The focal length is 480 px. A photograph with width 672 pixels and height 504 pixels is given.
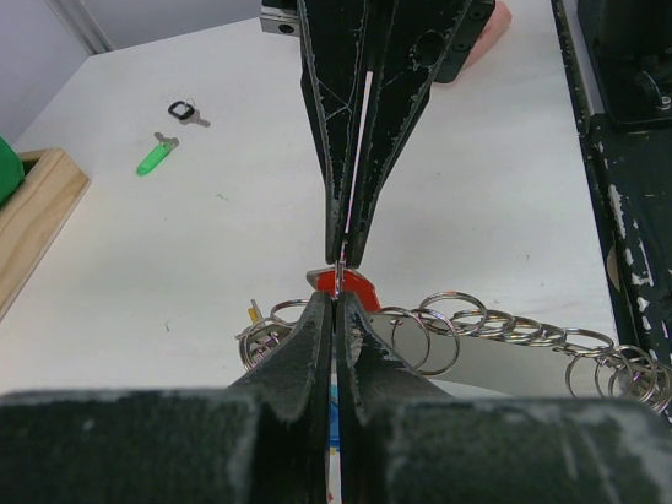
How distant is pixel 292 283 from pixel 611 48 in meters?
0.32

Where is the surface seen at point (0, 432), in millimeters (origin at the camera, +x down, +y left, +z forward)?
(12, 23, 33)

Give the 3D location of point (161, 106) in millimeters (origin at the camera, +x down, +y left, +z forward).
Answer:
(-183, 219, 595)

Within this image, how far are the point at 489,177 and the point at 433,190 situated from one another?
4.4cm

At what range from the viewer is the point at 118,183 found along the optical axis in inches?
20.29

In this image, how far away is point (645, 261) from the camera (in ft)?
0.93

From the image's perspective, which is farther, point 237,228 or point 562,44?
point 562,44

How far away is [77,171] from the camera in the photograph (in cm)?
51.5

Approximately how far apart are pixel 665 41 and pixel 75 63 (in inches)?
32.54

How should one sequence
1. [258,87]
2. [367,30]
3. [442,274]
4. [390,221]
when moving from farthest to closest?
[258,87] > [390,221] > [442,274] > [367,30]

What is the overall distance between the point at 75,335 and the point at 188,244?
115 millimetres

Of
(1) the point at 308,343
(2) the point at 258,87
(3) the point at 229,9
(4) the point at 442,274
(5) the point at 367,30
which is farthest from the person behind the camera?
(3) the point at 229,9

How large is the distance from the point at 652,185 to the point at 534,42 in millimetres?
212

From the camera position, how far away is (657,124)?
1.102 feet

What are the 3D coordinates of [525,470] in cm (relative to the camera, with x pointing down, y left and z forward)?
(1.4, -1.2, 3.1)

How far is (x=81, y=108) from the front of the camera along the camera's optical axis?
664 millimetres

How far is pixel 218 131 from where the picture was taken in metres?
0.52

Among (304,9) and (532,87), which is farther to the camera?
(532,87)

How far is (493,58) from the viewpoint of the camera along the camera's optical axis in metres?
0.45

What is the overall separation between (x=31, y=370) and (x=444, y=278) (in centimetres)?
32.9

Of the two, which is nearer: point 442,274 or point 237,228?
point 442,274

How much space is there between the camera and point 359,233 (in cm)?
15.8

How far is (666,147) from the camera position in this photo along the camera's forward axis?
0.33 m
